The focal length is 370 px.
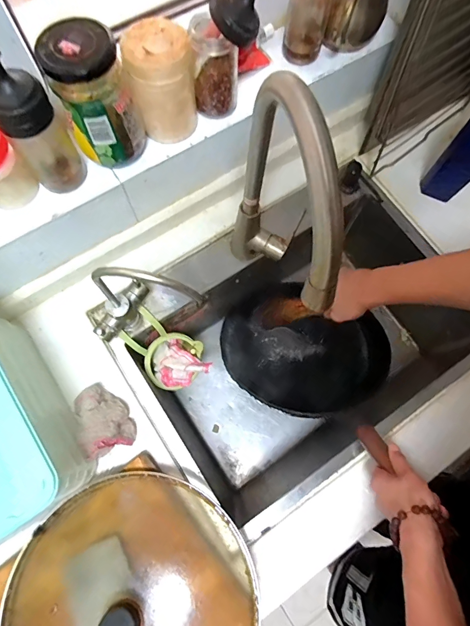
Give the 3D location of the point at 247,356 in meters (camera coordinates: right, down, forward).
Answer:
(0.025, 0.088, 0.746)

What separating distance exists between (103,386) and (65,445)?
0.121 metres

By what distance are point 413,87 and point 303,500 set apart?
67.7cm

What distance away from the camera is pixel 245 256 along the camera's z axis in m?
0.665

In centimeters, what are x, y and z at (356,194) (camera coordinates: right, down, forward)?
(24.1, -23.5, 72.9)

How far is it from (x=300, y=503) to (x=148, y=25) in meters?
0.692

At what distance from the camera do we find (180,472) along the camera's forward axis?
57.0cm

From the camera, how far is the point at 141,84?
45.3 cm

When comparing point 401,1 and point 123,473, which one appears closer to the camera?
point 123,473

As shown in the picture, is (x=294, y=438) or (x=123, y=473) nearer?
(x=123, y=473)

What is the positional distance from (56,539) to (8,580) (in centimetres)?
7.3

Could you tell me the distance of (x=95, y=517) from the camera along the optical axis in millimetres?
526

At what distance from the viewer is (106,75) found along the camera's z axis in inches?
16.00

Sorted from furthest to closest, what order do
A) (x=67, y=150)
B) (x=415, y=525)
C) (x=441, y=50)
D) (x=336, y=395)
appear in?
(x=336, y=395) → (x=441, y=50) → (x=67, y=150) → (x=415, y=525)

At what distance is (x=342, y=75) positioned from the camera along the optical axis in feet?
2.241

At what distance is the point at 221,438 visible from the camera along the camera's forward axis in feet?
2.608

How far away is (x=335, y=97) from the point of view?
0.712 meters

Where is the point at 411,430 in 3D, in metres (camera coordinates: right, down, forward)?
(0.288, 0.192, 0.603)

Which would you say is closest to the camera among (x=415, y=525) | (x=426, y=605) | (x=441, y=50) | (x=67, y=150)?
(x=426, y=605)

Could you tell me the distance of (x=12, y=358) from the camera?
503 mm

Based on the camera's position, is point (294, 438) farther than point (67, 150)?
Yes

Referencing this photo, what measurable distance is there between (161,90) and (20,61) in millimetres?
165

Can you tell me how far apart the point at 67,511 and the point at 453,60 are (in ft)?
3.129
